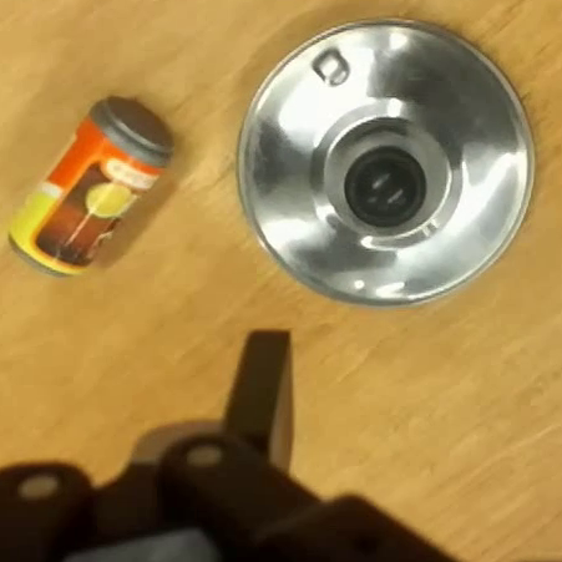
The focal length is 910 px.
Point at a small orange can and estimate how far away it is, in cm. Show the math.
Pixel: (90, 186)
Edges: (39, 264), (149, 110)
Size in pixels = sqrt((149 - 39)**2 + (264 - 110)**2) = 189 px
Physical size ~ 5.9 cm
Depth = focal length * physical size / size in pixels = 910 * 5.9 / 189 = 28.4 cm
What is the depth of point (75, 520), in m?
0.101
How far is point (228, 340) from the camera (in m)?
0.323
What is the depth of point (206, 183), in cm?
30.2
